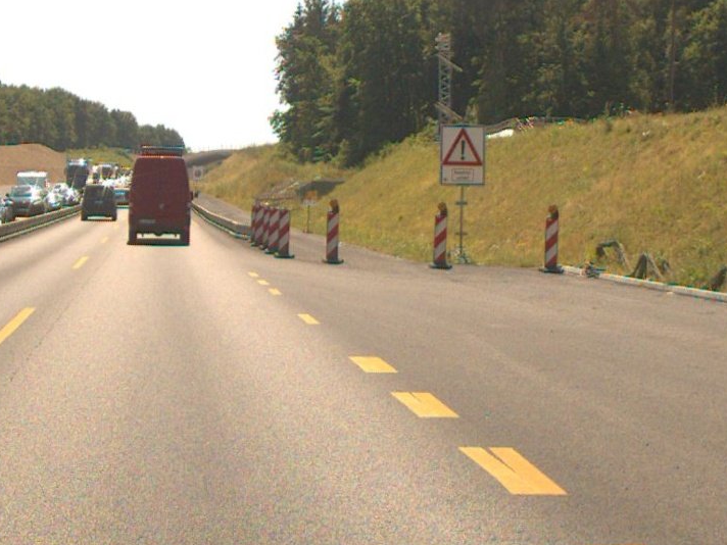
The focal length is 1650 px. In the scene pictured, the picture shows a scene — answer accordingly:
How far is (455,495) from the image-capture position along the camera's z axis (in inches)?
346

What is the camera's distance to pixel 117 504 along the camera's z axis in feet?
27.5

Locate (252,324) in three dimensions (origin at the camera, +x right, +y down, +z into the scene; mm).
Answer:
(-1365, 607, 20236)

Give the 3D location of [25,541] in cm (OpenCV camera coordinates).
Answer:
(-151, 115, 733)

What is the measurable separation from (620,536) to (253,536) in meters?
1.71

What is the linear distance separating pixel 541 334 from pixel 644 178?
84.6 feet

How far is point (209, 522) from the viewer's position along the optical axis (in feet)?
25.7

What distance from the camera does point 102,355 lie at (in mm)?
15928

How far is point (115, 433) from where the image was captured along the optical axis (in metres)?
10.8

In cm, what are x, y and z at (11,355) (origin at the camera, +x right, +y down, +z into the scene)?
(-346, 79, 1606)

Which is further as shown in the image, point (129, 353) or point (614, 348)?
point (614, 348)

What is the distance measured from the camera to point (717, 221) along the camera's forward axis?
118 ft

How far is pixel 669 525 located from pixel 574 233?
117 ft

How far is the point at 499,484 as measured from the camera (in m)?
9.24

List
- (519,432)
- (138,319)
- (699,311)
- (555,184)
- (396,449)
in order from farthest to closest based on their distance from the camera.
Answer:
(555,184) > (699,311) > (138,319) > (519,432) > (396,449)

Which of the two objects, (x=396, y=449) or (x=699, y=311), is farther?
(x=699, y=311)

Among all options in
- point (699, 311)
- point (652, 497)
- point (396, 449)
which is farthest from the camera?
point (699, 311)

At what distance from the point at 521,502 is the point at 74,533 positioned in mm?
2380

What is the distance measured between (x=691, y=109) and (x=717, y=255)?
1568cm

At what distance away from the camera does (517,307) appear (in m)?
24.7

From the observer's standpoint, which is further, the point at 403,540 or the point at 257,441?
the point at 257,441

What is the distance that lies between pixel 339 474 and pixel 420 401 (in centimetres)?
347

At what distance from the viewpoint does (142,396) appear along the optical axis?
42.3 feet
